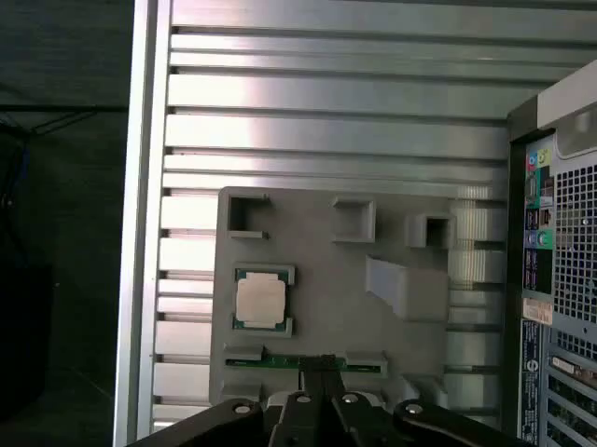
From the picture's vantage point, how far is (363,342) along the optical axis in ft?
1.138

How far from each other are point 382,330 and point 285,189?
0.161 meters

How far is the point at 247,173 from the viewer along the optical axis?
0.359 metres

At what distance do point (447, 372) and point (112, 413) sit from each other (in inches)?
47.07

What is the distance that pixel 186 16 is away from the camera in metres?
0.360

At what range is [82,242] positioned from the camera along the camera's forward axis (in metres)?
1.188

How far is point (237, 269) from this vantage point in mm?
337

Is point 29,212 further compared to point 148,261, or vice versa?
point 29,212

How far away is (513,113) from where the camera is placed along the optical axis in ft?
1.093

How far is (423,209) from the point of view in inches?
13.78

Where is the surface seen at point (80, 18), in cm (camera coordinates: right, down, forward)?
(-73.0, -70.9, 123.6)

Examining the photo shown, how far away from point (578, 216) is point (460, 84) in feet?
0.545

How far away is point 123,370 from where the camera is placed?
0.352 meters

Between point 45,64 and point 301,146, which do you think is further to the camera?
point 45,64

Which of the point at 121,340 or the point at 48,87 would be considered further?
the point at 48,87

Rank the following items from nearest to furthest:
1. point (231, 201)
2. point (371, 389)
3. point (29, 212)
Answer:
point (231, 201) < point (371, 389) < point (29, 212)

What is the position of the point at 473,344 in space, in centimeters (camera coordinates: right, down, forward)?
(16.9, 11.2, 35.1)

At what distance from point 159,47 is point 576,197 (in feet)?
1.265

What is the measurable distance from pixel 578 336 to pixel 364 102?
0.853 ft

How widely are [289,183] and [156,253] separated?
14.5 cm

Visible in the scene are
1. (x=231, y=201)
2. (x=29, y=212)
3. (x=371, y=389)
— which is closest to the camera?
(x=231, y=201)

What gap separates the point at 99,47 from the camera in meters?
1.230

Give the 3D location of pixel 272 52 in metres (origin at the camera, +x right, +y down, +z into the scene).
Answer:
(-0.023, -0.171, 0.360)
